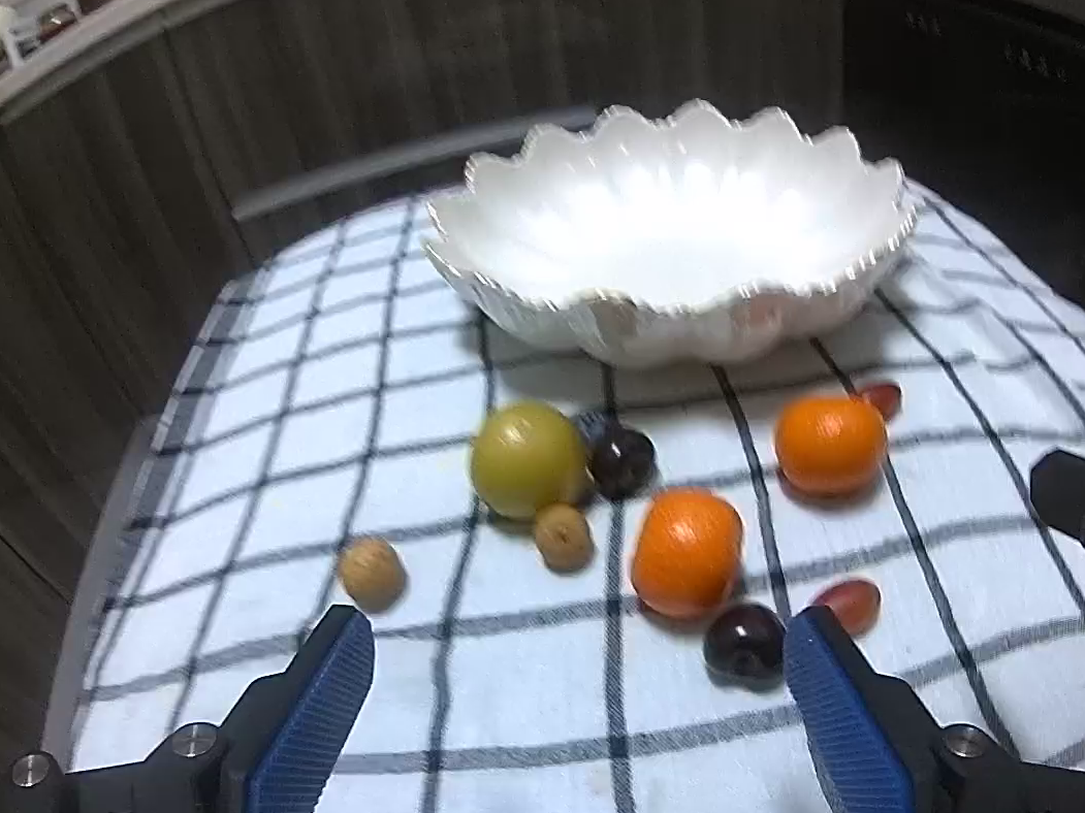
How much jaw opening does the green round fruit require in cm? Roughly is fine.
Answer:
4
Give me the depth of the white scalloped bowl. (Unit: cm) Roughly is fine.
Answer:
40
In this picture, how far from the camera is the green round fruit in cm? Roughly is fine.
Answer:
24
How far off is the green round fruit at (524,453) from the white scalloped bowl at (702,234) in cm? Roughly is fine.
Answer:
24
